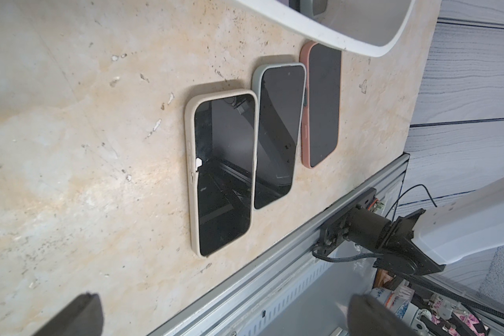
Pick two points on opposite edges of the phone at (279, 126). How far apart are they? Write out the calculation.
Real size ~ 14.6 cm
Edge pixels: (279, 64), (279, 198)
Size in the image = 198 - 64 = 134 px
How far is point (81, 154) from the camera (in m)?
0.17
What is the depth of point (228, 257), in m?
0.30
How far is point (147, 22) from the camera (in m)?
0.17
